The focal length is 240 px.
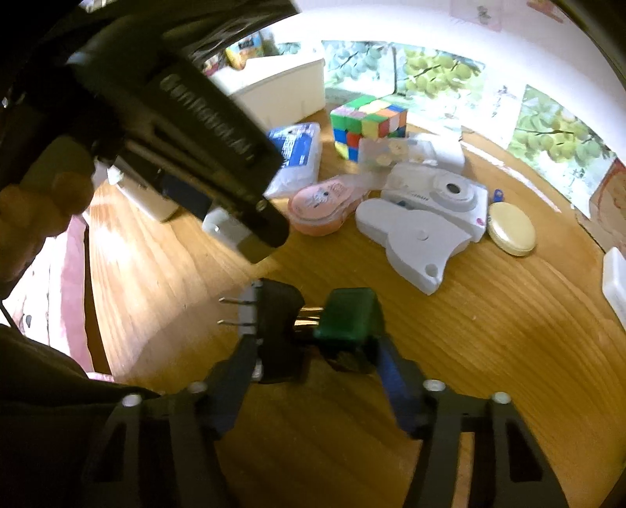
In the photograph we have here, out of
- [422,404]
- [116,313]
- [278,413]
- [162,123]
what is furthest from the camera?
[116,313]

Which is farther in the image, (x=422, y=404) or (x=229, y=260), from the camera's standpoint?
(x=229, y=260)

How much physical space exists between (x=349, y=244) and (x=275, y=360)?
10.4 cm

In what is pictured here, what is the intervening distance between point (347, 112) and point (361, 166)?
7.1cm

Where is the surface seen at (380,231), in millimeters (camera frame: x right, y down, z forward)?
(45, -32, 164)

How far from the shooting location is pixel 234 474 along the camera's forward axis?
114 mm

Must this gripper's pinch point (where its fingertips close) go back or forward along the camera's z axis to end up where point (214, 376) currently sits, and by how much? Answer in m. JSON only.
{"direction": "back", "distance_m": 0.053}

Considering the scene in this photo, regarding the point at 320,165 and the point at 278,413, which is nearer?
the point at 278,413

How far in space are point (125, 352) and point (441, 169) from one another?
34.6cm

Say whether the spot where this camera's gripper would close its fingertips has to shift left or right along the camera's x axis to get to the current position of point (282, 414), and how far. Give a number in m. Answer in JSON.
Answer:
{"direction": "left", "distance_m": 0.023}

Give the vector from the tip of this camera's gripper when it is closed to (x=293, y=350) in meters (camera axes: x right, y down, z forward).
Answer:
(-0.014, 0.005, 0.001)

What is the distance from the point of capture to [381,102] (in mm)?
190

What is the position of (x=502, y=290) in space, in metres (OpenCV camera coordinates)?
(0.140, 0.010, 0.144)

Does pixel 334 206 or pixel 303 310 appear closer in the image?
pixel 303 310

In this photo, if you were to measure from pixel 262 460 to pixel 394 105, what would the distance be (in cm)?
31.5

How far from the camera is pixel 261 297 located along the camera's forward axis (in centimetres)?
11.5

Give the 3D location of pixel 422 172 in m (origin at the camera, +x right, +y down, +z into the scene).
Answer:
(0.090, -0.089, 0.180)

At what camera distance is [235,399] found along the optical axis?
0.074 metres

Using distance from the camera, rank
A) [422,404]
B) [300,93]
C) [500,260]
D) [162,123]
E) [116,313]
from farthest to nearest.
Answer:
[300,93], [116,313], [500,260], [422,404], [162,123]

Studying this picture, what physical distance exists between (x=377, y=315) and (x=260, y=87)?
26.3cm

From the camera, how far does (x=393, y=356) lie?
9.2 cm

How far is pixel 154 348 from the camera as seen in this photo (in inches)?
6.48

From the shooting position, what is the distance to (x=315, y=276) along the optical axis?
6.82 inches

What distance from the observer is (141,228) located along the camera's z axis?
0.239 meters

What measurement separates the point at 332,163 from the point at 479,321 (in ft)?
0.650

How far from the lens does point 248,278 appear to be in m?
0.181

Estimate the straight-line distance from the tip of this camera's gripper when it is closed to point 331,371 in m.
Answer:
0.026
